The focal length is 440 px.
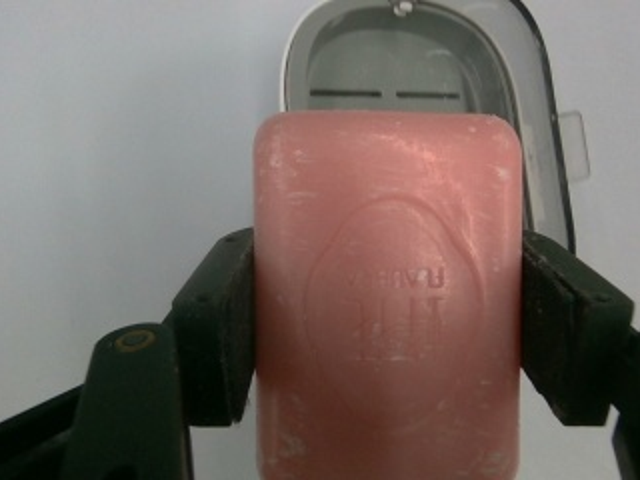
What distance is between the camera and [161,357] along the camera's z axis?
6.4 cm

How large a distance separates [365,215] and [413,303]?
0.060 feet

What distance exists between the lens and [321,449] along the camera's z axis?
0.082 m

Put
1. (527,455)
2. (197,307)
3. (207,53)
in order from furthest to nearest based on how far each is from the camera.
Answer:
1. (207,53)
2. (527,455)
3. (197,307)

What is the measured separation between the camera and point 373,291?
79mm

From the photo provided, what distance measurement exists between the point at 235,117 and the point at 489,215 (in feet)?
0.458

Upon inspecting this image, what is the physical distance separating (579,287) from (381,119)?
0.148 ft

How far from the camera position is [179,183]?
7.44 inches

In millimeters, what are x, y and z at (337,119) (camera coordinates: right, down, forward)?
(3, -23, 81)

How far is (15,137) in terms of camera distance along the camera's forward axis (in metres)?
0.194

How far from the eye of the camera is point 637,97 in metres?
0.185

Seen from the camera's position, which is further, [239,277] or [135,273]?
[135,273]

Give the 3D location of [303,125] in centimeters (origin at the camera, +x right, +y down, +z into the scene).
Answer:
(-0.3, -2.1, 8.1)

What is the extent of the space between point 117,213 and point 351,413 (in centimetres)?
14.8

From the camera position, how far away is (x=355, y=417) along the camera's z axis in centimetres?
8.1

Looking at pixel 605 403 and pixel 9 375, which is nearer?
pixel 605 403

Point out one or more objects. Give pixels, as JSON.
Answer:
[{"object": "dish", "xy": [425, 61]}]

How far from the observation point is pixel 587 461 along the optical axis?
0.172m
